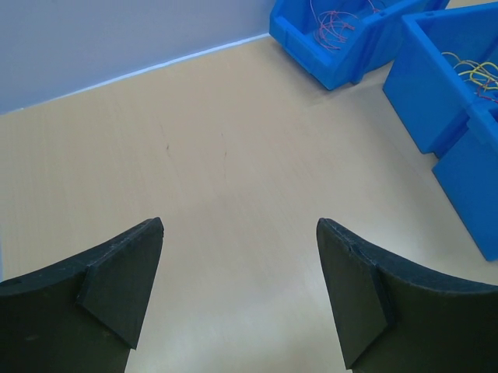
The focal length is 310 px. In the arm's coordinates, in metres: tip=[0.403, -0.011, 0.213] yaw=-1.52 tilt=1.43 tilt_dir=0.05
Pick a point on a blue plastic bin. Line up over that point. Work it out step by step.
Blue plastic bin: pixel (431, 99)
Spot straight below the gripper: (250, 303)
Error right in the picture ≈ 0.222 m
Error up in the picture ≈ 0.217 m
Picture right, in the arm's axes = (cos(yaw), sin(yaw)) = (cos(-1.52), sin(-1.52)) = (0.051, -0.999)
Picture up, in the arm's axes = (-sin(yaw), cos(yaw)) = (0.999, 0.051)
Move = error right × picture right + error up × picture up = 0.222 × (0.051, -0.999) + 0.217 × (0.999, 0.051) = (0.228, -0.211) m
Target = tip + move = (0.403, -0.011) + (0.228, -0.211) = (0.631, -0.222) m
Length of the move = √(0.228² + (-0.211)²) = 0.311 m
Lined up already (within 0.02 m)? 0.311 ≥ 0.02, so no
